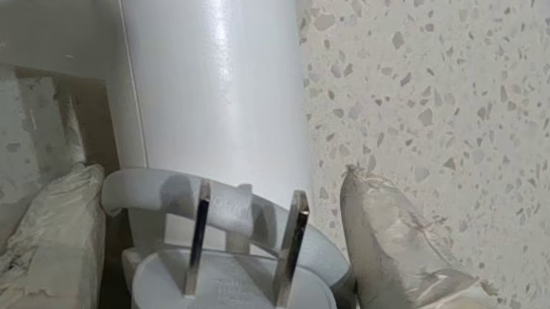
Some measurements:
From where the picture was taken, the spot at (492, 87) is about 8 inches away.
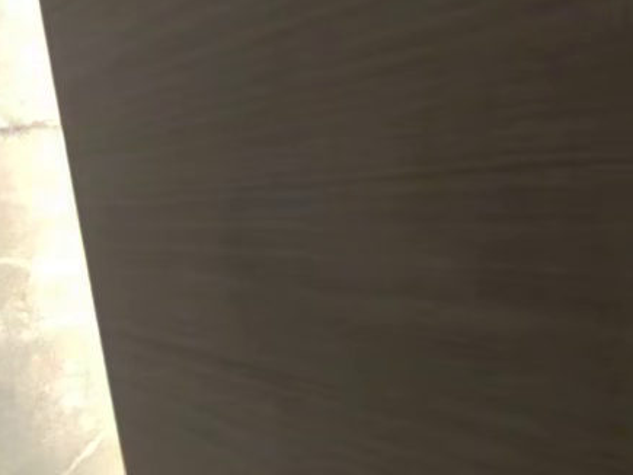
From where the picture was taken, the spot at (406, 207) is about 8 inches away.
